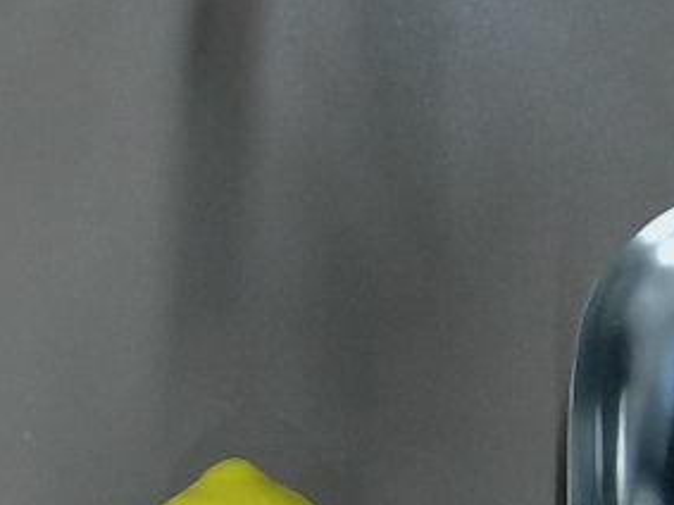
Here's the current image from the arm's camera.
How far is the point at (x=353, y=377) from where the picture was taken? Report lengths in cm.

34.4

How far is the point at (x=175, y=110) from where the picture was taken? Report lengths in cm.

36.7

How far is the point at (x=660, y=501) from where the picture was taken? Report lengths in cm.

31.1

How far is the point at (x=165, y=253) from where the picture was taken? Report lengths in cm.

35.6

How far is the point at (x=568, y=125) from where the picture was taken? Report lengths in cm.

35.8

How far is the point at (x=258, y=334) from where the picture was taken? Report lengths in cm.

34.9

